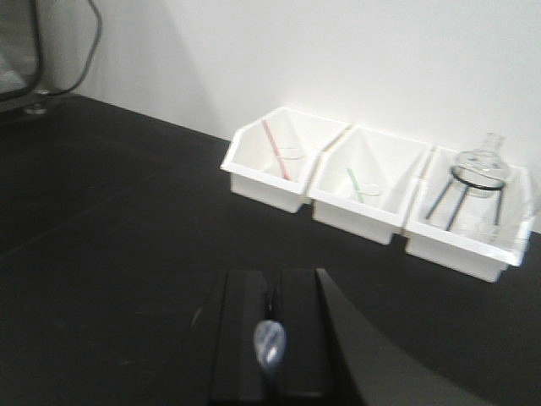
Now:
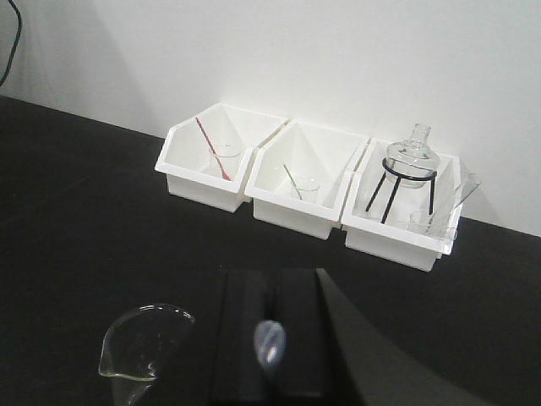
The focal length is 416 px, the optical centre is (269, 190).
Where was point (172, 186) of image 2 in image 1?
[235, 185]
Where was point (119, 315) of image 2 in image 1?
[192, 302]
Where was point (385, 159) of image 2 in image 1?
[454, 167]
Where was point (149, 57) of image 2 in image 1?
[217, 61]
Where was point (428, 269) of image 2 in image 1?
[493, 280]
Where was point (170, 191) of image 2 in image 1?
[232, 190]
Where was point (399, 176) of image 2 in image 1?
[467, 184]
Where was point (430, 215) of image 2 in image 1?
[497, 225]
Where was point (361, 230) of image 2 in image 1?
[424, 237]
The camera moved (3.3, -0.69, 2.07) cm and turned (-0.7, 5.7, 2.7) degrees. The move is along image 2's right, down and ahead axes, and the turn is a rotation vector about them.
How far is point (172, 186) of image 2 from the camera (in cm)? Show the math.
Match in image 1: (235, 185)
Lens distortion: small
Without the rotation = (235, 185) rotated by (0.7, -5.7, -2.7) degrees = (193, 182)
Disparity in x = 193 - 172 = 21 px
Pixels from centre = 193 - 269 = -76 px
Depth = (focal length * move right - pixels from centre * move ahead) / disparity = (416 * 3.3 - (-76) * 2.07) / 21 = (1372.8 - (-157.32)) / 21 = 1530.12 / 21 = 72.9 cm
